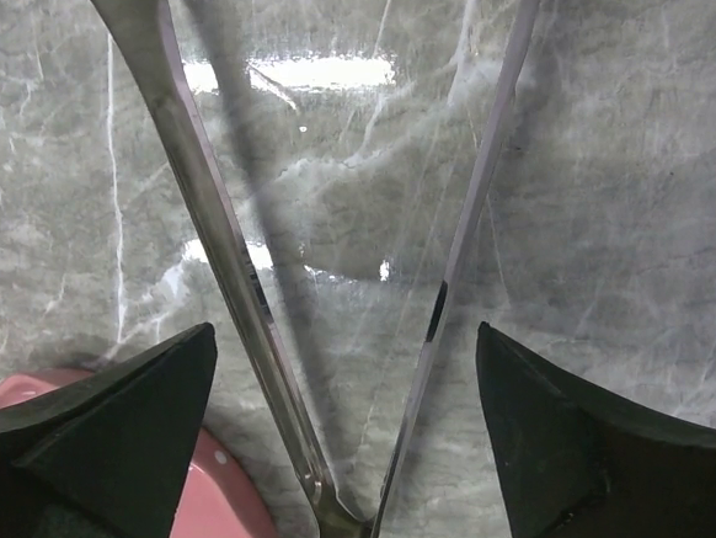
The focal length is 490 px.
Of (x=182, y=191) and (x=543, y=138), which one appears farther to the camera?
(x=182, y=191)

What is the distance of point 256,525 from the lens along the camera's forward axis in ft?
0.69

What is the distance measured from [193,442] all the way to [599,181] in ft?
0.44

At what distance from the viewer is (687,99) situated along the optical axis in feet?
0.40

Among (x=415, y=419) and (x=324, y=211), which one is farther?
(x=415, y=419)

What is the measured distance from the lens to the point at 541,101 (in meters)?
0.13

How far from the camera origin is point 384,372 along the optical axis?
18.1cm

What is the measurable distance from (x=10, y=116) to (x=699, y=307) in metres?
0.25

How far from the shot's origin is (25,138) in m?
0.19

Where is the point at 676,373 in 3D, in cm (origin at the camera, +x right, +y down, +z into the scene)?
(9.9, 3.2, 14.7)

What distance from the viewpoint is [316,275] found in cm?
17.4

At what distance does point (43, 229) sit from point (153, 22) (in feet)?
0.36

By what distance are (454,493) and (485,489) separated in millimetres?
13

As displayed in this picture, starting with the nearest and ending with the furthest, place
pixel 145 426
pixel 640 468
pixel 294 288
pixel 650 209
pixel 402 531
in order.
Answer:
pixel 640 468 → pixel 145 426 → pixel 650 209 → pixel 294 288 → pixel 402 531

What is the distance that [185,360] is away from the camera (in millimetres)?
126

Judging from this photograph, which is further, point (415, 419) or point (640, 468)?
point (415, 419)

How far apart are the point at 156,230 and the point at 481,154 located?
126mm

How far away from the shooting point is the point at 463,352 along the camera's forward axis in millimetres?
168

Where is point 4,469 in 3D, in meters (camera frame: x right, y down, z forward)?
(-0.047, 0.027, 0.063)

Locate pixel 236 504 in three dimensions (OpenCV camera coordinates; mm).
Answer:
(-52, 102, 206)

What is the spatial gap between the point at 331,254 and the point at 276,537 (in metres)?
0.14

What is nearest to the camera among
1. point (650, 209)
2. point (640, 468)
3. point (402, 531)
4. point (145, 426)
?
point (640, 468)

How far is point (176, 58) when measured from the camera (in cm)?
15.6
